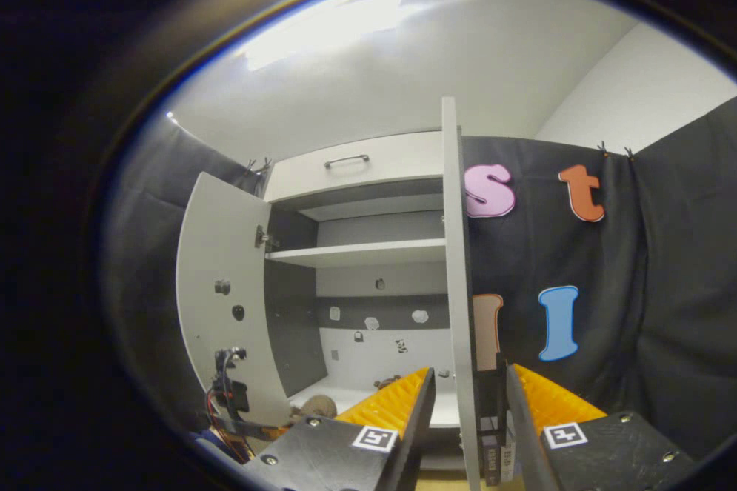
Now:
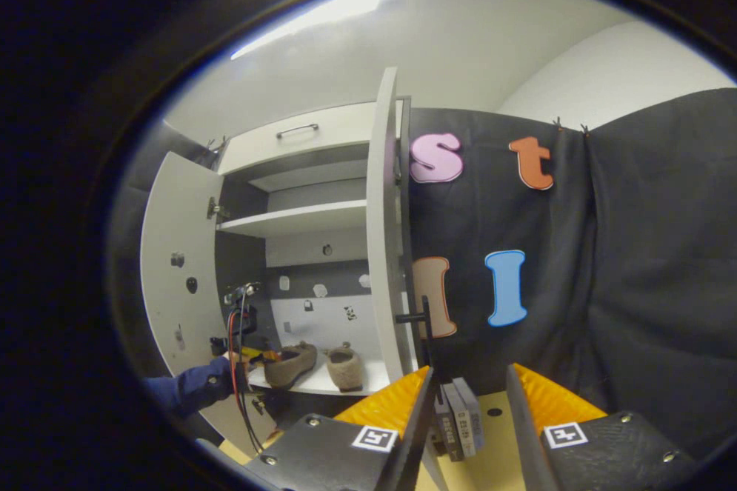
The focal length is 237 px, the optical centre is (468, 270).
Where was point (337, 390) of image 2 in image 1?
hidden
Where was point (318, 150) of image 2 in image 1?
[370, 184]
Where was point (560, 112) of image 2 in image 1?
[602, 135]
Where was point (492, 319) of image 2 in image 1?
[544, 354]
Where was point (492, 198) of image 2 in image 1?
[545, 232]
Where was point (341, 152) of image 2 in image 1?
[393, 187]
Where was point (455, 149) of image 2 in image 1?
[506, 181]
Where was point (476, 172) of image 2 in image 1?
[528, 206]
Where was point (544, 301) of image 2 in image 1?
[595, 335]
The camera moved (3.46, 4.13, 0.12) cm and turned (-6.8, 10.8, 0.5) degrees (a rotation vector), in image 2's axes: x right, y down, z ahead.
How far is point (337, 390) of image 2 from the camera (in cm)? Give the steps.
Same point in image 1: hidden, so can't triangulate
Estimated depth ≈ 41.8 cm
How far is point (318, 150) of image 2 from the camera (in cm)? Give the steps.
Same point in image 1: (370, 184)
Lens distortion: too large to triangulate
Estimated depth ≈ 39.2 cm
